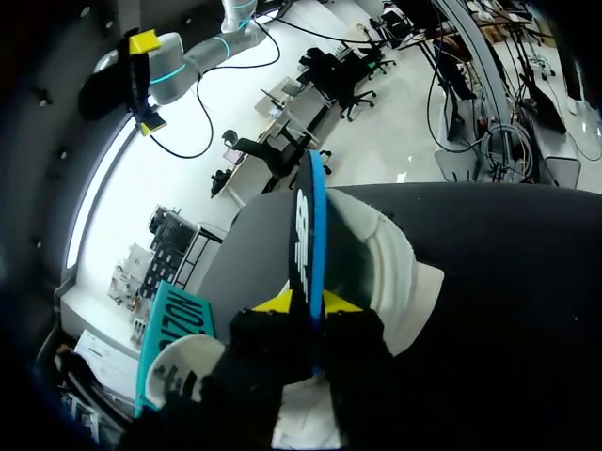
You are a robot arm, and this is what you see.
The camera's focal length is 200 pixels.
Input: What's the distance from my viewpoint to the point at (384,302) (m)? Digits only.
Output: 0.10
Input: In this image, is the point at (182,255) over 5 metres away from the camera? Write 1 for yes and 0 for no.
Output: 0
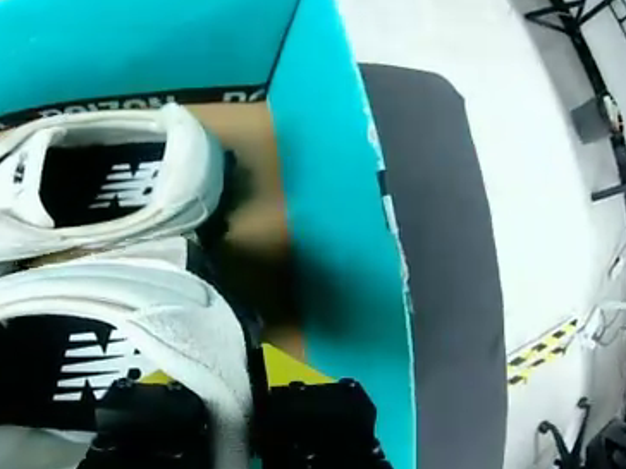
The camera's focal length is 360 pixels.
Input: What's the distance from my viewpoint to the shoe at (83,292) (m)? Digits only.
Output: 0.09
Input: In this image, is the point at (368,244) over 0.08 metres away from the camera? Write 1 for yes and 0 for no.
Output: 1
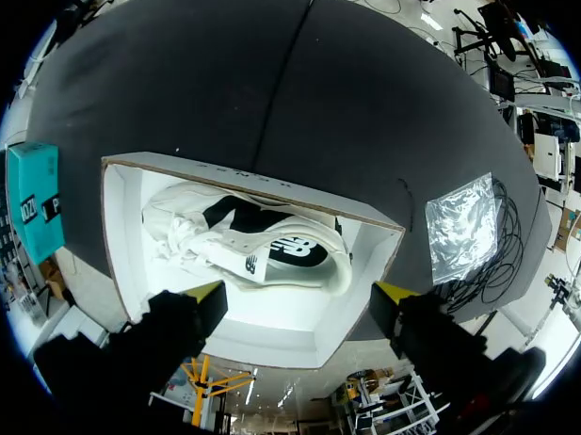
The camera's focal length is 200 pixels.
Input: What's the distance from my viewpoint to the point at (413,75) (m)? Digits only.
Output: 0.22
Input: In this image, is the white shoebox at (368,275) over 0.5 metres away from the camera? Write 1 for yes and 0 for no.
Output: 0
